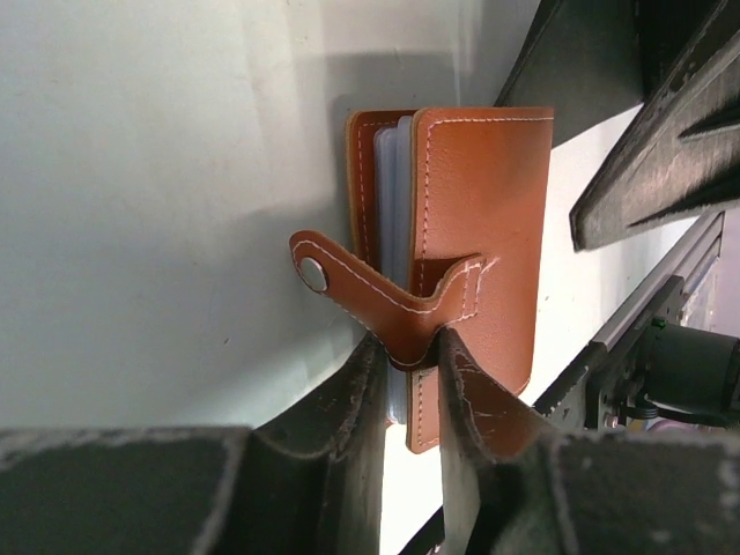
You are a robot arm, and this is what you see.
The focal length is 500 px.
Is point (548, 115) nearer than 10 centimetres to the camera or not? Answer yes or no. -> No.
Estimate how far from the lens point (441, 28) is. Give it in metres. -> 0.161 metres.
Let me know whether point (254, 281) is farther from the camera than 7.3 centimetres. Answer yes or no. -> Yes.
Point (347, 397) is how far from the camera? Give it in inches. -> 3.6 inches.
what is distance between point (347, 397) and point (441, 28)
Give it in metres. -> 0.128 metres.
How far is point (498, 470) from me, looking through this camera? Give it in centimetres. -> 4.4 centimetres.
